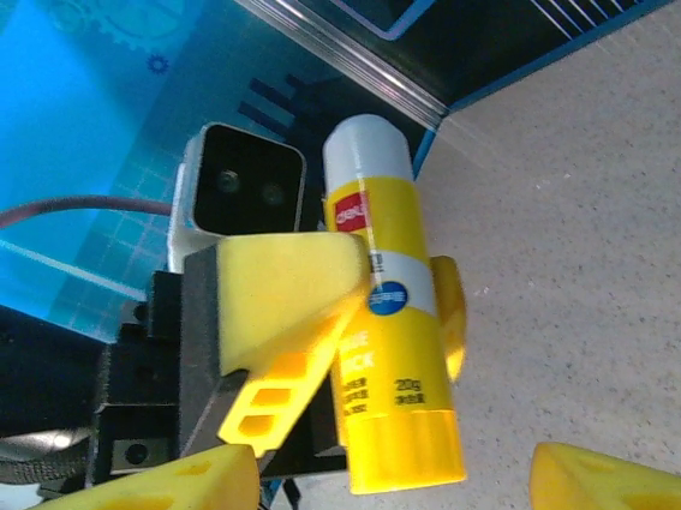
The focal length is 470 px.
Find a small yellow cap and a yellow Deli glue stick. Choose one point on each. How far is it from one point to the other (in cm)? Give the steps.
Small yellow cap: at (404, 450), depth ≈ 9.2 cm
Yellow Deli glue stick: at (390, 377), depth ≈ 9.7 cm
Difference across the image ≈ 1.4 cm
Depth difference = 9.7 - 9.2 = 0.5 cm
Total distance = √(difference across the image² + depth difference²) = √(1.4² + 0.5²) = 1.5 cm
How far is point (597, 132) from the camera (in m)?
0.440
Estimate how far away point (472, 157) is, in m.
0.644
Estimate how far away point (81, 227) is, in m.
0.667
